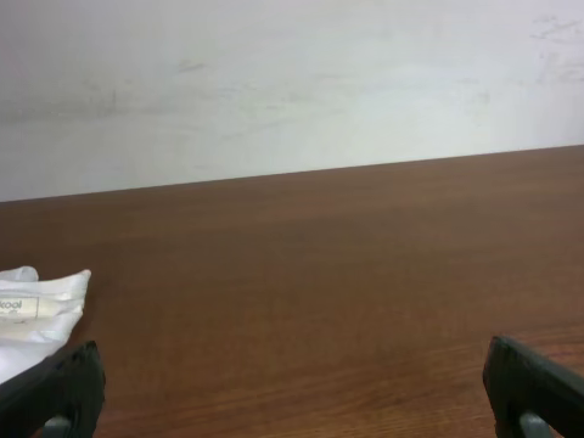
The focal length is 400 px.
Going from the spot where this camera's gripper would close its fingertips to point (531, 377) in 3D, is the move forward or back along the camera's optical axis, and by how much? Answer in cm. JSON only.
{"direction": "back", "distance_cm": 1.8}

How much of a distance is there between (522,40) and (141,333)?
660 mm

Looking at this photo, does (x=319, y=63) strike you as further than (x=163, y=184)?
No

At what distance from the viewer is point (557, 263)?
0.402 m

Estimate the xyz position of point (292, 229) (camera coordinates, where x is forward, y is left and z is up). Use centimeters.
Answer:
(48.5, -0.1, -1.3)

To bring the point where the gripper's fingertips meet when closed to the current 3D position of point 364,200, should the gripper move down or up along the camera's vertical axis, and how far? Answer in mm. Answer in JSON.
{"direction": "up", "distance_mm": 60}

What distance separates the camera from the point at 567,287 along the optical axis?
0.367m

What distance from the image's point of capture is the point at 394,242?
44.7 cm

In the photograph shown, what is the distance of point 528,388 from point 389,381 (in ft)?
0.752

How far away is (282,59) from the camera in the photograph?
1.842ft

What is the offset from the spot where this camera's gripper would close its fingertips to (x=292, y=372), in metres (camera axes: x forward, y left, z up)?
(0.205, 0.000, -0.083)

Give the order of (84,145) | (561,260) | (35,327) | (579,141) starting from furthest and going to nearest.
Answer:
(579,141)
(84,145)
(561,260)
(35,327)

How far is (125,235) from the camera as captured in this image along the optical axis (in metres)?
0.493

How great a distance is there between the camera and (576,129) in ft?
2.224

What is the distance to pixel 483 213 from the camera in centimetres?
49.6

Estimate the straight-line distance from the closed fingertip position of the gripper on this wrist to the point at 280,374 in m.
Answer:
0.221

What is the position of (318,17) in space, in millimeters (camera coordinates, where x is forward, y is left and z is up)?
(542, -36, 277)

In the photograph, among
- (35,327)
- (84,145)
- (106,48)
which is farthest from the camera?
(84,145)

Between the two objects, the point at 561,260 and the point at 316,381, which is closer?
the point at 316,381

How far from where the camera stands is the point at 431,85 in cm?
60.7

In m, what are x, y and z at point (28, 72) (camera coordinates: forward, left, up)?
(0.530, 0.354, 0.197)

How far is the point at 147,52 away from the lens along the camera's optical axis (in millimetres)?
536

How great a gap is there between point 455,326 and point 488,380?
0.261 m

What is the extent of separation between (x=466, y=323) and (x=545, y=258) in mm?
147

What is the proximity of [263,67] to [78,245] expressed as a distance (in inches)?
13.40

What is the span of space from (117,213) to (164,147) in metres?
0.124
